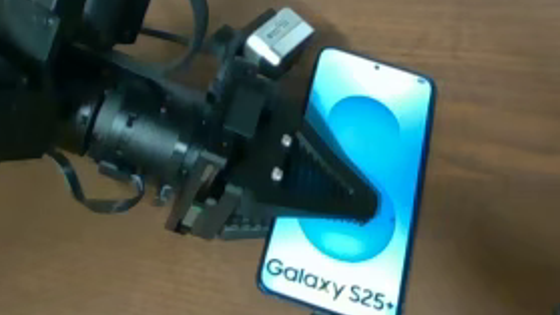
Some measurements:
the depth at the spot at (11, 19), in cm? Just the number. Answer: 26.3
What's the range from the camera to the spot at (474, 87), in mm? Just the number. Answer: 411
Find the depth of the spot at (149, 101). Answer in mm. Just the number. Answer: 304
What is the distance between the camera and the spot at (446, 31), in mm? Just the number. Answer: 434
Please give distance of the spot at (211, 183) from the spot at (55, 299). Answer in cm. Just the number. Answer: 14.3
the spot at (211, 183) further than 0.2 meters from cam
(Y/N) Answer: Y.
